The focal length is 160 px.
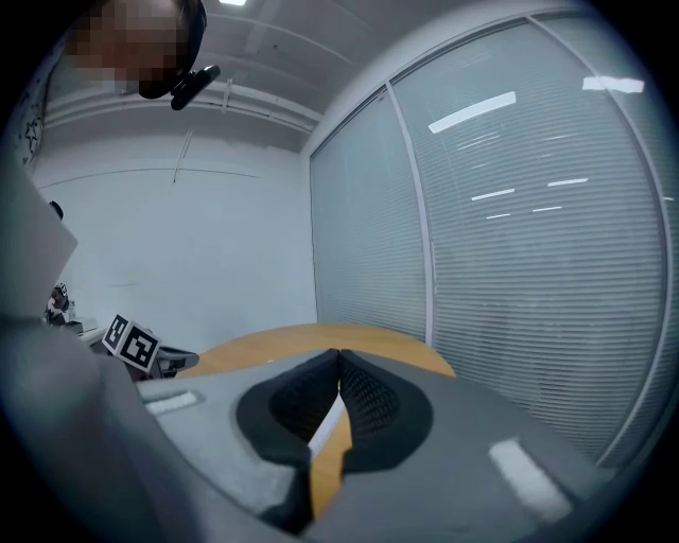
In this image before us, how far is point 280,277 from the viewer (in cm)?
155.4

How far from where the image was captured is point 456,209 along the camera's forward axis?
60.3 cm

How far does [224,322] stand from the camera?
4.026ft

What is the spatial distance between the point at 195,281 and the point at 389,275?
62.30 inches

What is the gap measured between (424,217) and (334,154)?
3.603 ft

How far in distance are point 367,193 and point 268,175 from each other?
4.248 feet

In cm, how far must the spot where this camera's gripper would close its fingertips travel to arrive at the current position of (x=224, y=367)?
64.4

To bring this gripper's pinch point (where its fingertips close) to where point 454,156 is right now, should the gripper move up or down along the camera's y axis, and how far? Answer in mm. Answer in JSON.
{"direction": "up", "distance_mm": 592}

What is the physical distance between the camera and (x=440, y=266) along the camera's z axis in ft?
2.234

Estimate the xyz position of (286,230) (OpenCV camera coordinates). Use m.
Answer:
(-0.590, -0.429, 1.651)

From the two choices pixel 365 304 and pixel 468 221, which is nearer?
pixel 468 221

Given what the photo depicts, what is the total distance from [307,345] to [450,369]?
0.583 metres

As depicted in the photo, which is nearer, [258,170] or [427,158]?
[427,158]

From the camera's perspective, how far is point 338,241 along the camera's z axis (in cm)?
127.4

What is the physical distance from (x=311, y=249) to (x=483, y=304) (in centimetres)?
143.9

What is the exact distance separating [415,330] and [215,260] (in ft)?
5.423

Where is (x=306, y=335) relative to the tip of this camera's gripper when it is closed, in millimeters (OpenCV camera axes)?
(-183, 296, 703)

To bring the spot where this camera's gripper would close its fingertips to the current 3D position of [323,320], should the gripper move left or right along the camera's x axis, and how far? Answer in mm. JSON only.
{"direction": "left", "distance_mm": 173}

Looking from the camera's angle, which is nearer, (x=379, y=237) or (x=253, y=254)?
(x=379, y=237)

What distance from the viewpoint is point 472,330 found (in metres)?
0.559

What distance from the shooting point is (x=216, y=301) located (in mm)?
1212

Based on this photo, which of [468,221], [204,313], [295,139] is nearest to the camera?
[468,221]

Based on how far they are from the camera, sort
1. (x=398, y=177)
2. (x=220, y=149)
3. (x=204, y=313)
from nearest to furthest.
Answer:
(x=398, y=177) → (x=204, y=313) → (x=220, y=149)

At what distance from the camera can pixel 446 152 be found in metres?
0.594

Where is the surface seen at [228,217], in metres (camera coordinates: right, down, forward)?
(-1.096, -0.509, 1.325)

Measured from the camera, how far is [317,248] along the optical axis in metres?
1.531

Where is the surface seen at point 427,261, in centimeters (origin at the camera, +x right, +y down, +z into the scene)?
(40.9, -4.3, 71.6)
